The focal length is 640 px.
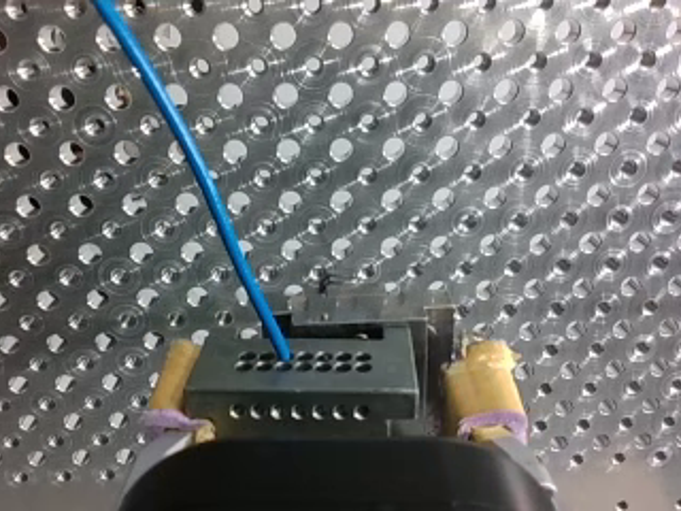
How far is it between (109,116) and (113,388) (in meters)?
0.118

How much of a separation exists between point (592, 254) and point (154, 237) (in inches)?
6.93

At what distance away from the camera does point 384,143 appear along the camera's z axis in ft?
0.792

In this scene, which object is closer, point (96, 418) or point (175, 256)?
point (175, 256)

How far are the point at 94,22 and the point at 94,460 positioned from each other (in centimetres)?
19.0

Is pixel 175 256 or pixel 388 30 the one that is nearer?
pixel 388 30

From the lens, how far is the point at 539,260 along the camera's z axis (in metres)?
0.263

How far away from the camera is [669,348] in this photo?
0.281m

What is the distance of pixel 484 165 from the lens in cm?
24.6

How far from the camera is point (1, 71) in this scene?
0.226m

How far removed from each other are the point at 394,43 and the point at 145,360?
16.3 centimetres

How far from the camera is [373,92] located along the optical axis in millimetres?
234

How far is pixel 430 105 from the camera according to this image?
23.7 centimetres

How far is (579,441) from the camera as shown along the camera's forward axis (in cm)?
29.9

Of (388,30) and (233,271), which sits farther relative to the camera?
(233,271)

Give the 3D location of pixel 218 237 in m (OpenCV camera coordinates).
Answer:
(-0.048, -0.007, 0.252)

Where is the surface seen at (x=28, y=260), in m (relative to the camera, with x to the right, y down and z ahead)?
(-0.124, 0.002, 0.253)

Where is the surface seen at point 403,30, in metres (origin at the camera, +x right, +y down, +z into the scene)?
(0.022, -0.078, 0.227)

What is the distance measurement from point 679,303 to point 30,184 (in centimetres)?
26.6

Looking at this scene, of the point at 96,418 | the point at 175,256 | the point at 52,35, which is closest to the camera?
the point at 52,35

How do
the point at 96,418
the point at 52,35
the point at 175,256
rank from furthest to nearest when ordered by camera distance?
the point at 96,418, the point at 175,256, the point at 52,35

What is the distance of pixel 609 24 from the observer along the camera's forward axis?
0.229 m
